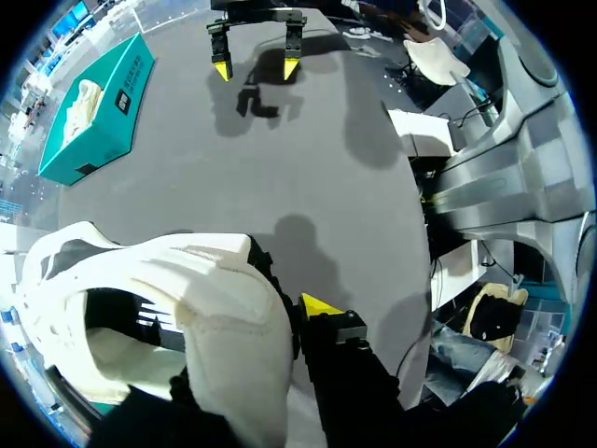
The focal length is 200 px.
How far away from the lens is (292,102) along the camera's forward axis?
36.0cm

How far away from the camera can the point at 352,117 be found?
369 mm

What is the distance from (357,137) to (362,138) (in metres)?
0.011

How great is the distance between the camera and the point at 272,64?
368mm

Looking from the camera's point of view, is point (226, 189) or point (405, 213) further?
point (405, 213)

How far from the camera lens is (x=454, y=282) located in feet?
1.926

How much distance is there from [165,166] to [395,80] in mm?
1991

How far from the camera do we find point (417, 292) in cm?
34.4

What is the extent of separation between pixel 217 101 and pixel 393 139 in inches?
15.58

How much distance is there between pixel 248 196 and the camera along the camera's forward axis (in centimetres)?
33.2

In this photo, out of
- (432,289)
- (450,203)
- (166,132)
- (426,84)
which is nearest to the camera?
(166,132)

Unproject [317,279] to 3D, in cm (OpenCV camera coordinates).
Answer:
(4.4, 9.6, 32.9)

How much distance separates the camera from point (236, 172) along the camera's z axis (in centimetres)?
33.4

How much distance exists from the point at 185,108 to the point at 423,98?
75.99 inches

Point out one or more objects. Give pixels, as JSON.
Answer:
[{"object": "shoe", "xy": [159, 308]}]

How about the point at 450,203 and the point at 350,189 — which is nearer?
the point at 350,189

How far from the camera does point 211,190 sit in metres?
0.326

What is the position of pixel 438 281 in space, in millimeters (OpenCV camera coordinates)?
(565, 223, 581)
